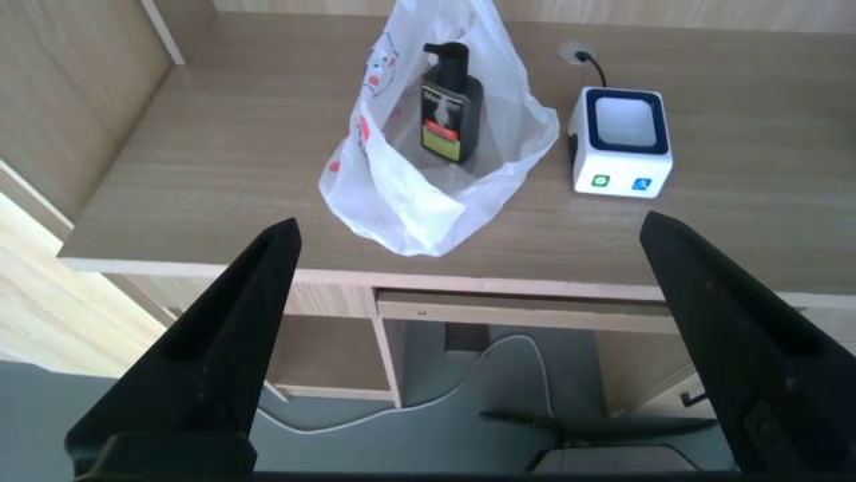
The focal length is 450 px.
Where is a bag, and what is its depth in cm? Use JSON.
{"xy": [415, 201], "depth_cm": 39.1}
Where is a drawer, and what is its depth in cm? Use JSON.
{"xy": [323, 300], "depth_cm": 53.0}
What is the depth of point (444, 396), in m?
1.048
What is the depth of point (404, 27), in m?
0.456
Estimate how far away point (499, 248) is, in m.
0.456
